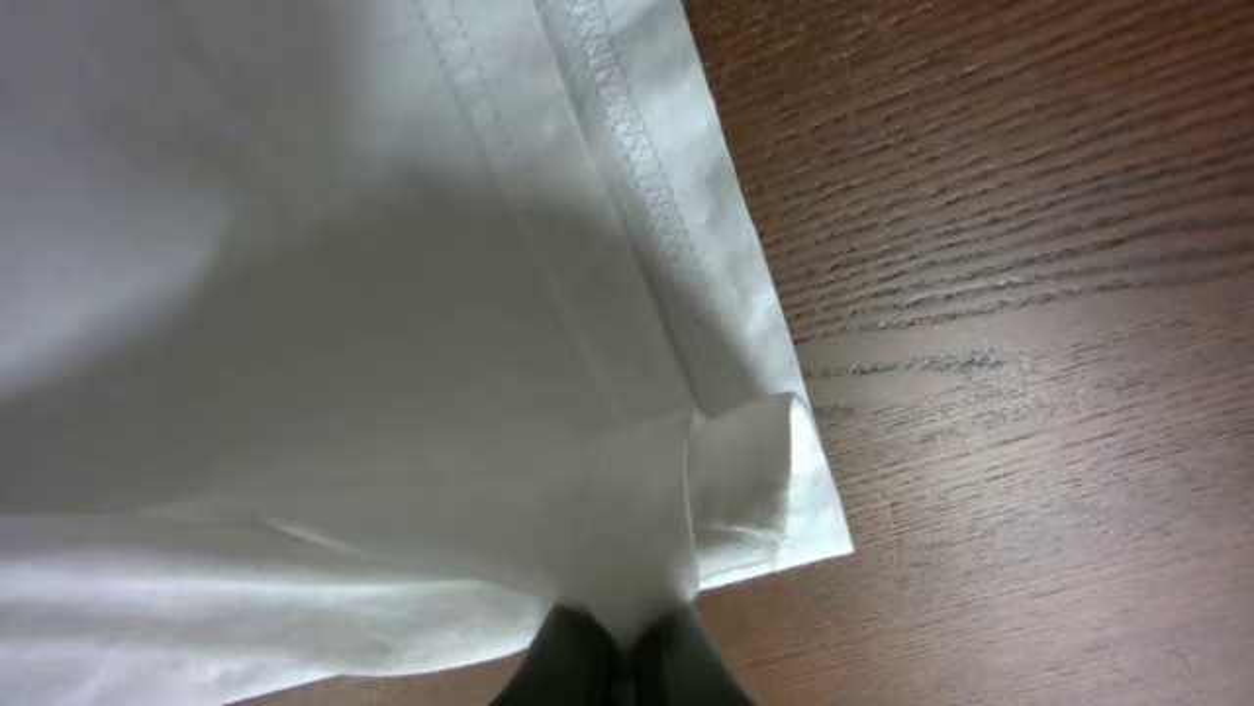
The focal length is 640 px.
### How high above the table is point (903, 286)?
0 centimetres

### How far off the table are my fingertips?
6 centimetres

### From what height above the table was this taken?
13 centimetres

